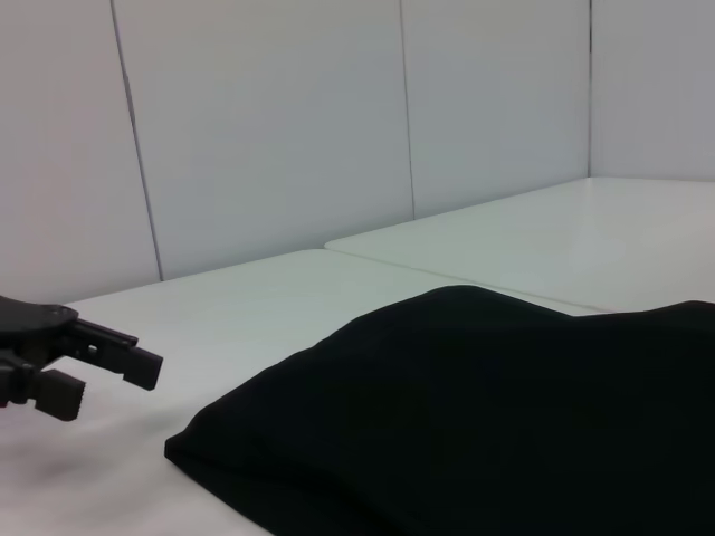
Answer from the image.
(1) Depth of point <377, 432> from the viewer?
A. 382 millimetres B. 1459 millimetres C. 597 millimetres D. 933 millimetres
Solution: A
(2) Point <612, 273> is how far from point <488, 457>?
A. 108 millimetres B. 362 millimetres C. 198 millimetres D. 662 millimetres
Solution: B
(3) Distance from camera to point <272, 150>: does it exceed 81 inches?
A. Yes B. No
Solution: B
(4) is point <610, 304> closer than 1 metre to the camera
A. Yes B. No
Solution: A
